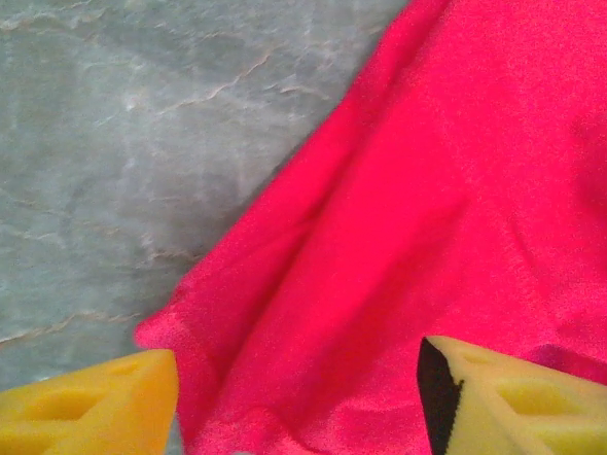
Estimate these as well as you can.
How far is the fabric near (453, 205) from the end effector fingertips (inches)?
4.7
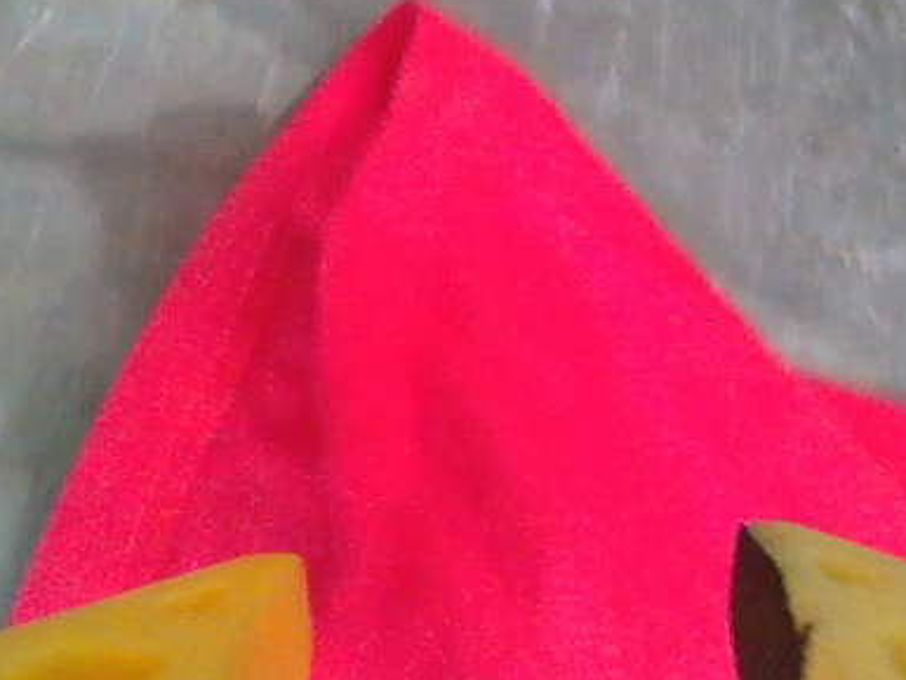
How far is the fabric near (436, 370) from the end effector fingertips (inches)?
3.4
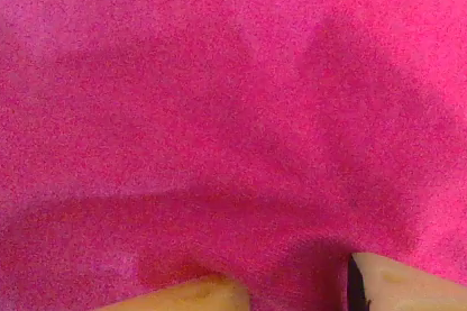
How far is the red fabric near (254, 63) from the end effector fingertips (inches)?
1.8
